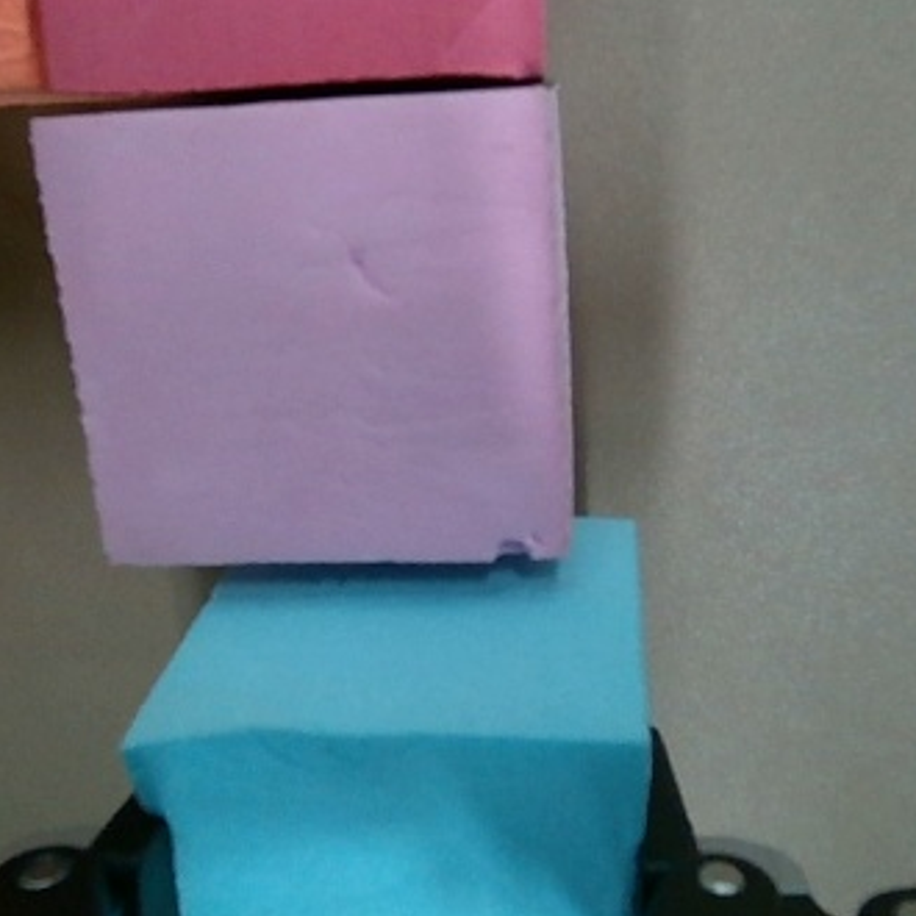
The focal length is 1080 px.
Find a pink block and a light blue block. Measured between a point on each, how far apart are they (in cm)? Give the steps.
Pink block: at (317, 290), depth ≈ 13.2 cm
Light blue block: at (389, 756), depth ≈ 12.1 cm
Difference in the image plane ≈ 5.5 cm
Depth difference = 13.2 - 12.1 = 1.1 cm
Total distance = √(difference in the image plane² + depth difference²) = √(5.5² + 1.1²) = 5.6 cm
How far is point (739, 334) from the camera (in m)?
0.190
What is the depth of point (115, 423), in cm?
13.8
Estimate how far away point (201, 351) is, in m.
0.135
